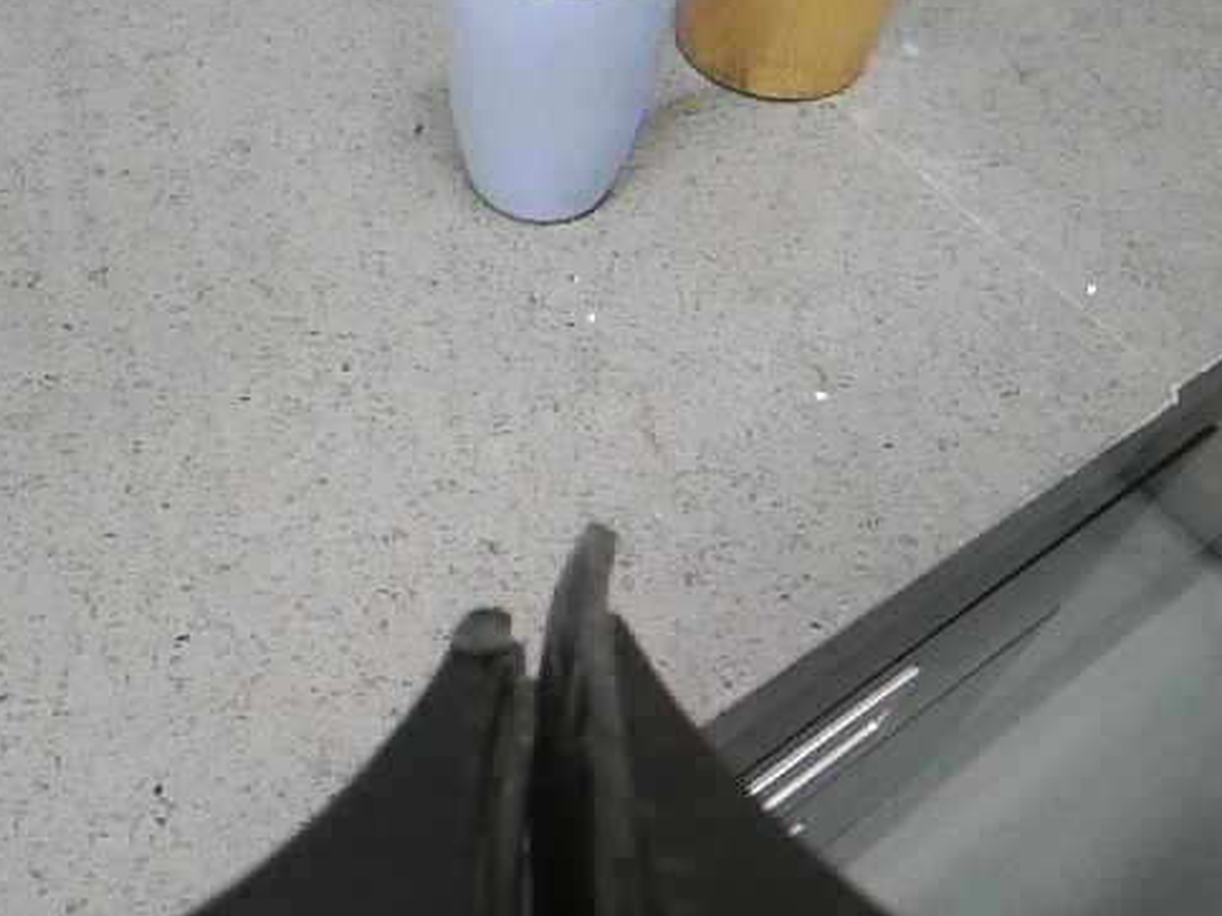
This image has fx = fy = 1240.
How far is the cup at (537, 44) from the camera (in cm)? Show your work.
Real span ~ 6.7 cm
Opposite edges: (449, 44), (664, 44)
Apparent span = 664 - 449 = 215 px
Distance = focal length * real span / apparent span = 1240 * 6.7 / 215 = 38.6 cm
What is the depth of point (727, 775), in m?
0.09
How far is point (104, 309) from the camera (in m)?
0.41
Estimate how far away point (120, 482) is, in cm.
36.9
